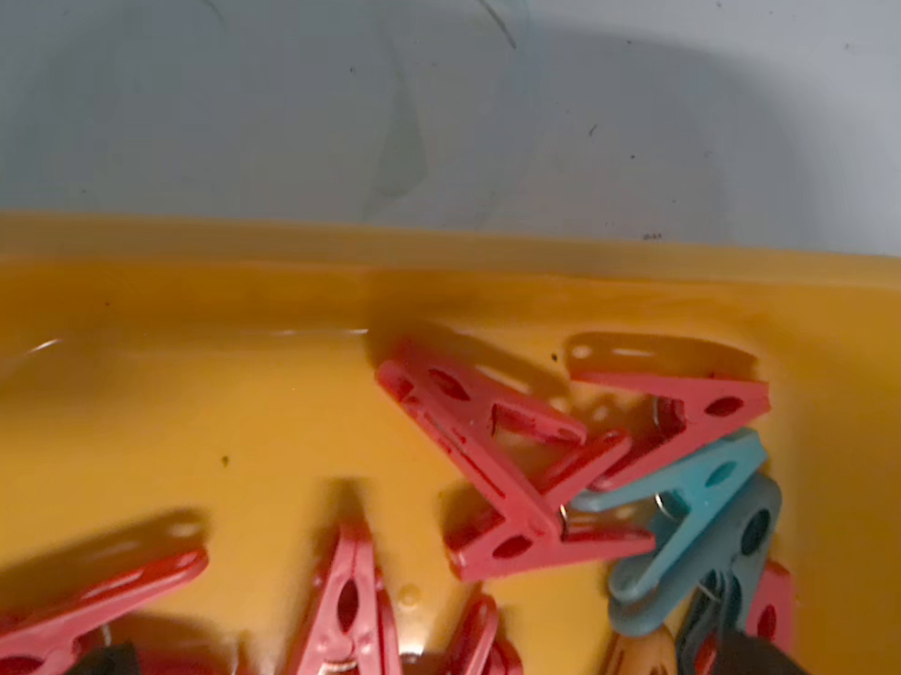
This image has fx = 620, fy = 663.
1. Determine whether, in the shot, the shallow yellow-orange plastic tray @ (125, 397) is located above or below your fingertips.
Above.
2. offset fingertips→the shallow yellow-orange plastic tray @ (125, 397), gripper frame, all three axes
7.0cm to the left / 0.5cm up / 5.5cm forward.
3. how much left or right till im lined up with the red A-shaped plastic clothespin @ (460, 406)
0.8cm to the right.
